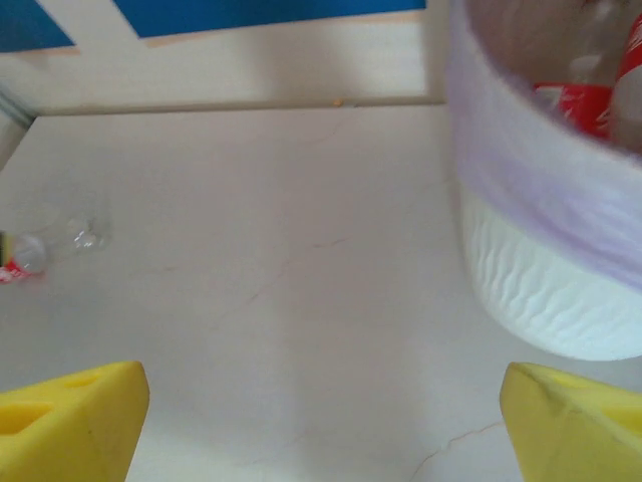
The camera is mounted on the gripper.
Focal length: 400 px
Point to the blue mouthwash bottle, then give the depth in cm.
This photo doesn't show any blue mouthwash bottle.
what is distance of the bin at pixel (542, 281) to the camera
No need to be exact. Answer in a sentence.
It's roughly 25cm from the lens.
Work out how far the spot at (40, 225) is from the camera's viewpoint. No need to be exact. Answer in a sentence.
The spot at (40, 225) sits about 64cm away.
